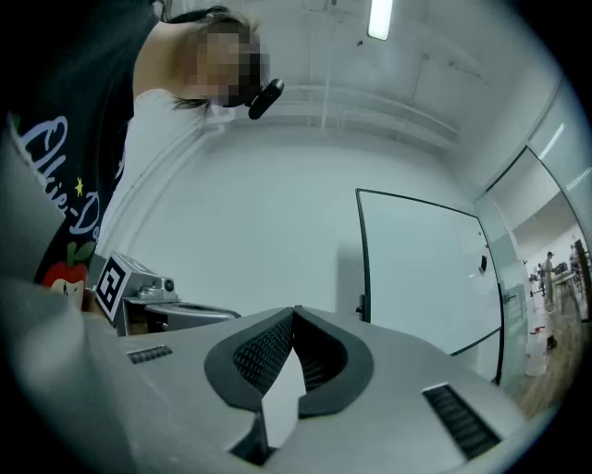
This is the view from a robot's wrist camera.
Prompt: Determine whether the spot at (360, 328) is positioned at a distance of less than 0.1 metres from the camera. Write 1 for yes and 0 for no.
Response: 1

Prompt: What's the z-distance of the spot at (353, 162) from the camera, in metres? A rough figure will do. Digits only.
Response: 0.99

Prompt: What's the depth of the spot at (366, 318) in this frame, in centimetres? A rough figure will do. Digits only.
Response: 39

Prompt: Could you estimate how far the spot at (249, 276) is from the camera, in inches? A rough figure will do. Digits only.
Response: 25

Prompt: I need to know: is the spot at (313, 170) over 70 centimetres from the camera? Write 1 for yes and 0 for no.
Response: 1

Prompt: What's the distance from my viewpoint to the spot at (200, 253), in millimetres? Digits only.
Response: 666

